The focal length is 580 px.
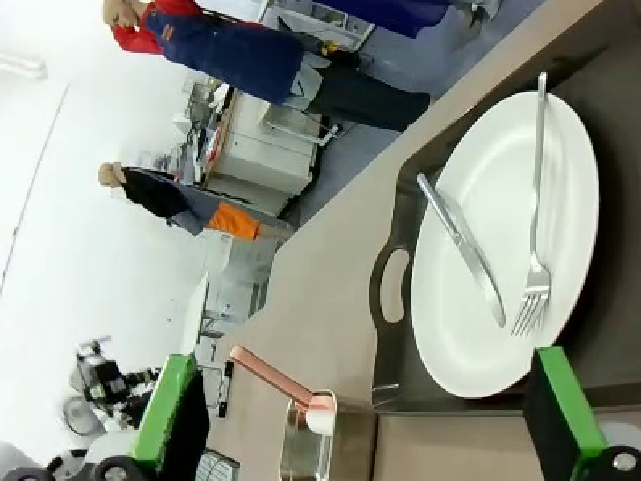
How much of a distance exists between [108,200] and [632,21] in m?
5.30

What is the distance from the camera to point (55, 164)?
500.7cm

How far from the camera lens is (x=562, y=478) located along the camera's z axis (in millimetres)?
105

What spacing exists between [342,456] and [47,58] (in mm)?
5542

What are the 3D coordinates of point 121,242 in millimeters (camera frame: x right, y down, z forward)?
(-1827, 28, 5166)

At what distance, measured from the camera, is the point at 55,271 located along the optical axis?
4.86m

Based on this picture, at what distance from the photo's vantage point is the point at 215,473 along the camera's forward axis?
8.024 ft

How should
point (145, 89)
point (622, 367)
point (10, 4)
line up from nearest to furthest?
point (622, 367) → point (10, 4) → point (145, 89)

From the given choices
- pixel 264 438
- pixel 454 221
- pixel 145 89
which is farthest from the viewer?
pixel 145 89

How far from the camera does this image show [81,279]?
4.96 m

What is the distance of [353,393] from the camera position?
71.9 centimetres

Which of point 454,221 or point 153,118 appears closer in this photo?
point 454,221

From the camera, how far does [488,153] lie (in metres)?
0.51

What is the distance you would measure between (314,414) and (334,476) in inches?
4.11

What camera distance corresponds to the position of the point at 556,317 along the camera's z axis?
36.7 cm

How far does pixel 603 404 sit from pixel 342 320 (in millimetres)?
520

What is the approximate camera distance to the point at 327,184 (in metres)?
4.27

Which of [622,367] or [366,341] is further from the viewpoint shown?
[366,341]

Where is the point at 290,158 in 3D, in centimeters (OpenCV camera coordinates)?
(-22.5, -60.7, 431.5)

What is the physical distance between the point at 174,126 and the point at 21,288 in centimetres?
213.4

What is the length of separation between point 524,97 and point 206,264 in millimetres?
5149

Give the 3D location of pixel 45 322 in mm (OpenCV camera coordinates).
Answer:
(-2427, 737, 4749)
